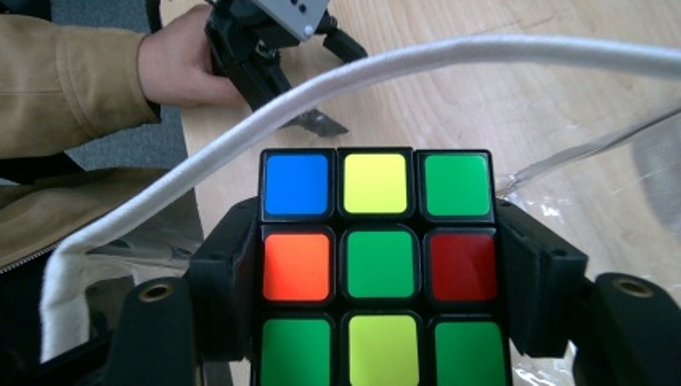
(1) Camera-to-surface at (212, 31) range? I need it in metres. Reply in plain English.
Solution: About 0.241 m.
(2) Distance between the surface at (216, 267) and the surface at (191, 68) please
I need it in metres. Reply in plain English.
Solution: Estimated: 0.271 m.
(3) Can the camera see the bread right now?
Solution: no
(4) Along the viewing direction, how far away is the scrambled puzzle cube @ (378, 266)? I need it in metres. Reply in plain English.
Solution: About 0.078 m from the camera.
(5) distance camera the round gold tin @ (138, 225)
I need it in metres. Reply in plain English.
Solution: I'd need a view that shows the round gold tin, and this one doesn't.
